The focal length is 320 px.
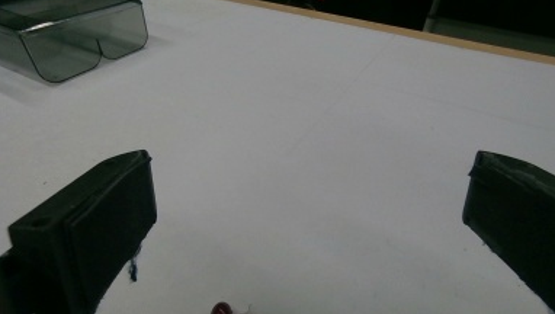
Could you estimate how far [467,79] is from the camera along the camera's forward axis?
0.311 m

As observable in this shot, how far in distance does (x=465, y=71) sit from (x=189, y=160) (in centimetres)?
29.3

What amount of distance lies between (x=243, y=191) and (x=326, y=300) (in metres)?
0.077

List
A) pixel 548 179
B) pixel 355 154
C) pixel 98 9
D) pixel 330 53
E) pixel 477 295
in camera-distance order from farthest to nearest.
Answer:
pixel 330 53 > pixel 98 9 > pixel 355 154 > pixel 477 295 > pixel 548 179

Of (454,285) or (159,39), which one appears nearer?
(454,285)

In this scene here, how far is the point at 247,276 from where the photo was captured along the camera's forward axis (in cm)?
14.6

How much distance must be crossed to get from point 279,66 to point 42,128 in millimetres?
208

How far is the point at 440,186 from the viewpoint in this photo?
7.64 inches

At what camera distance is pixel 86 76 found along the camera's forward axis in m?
0.293

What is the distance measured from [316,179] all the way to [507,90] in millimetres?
233

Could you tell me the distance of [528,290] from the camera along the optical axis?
0.144 m

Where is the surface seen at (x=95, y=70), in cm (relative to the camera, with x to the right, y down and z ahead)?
(-17.6, -8.4, 30.4)

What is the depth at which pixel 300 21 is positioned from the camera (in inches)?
17.02

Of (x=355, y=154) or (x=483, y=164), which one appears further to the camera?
(x=355, y=154)

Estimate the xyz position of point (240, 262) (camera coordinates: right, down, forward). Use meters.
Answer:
(-0.018, 0.050, 0.151)

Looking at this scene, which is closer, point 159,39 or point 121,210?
point 121,210

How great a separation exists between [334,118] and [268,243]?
12.7 cm

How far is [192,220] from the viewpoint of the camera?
6.68 inches

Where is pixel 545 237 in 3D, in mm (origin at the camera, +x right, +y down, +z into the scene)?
(56, 17, 65)

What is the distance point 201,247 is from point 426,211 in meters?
0.125

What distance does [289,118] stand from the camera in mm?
248

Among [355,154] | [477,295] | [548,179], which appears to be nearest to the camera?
[548,179]

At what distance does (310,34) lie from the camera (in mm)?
394
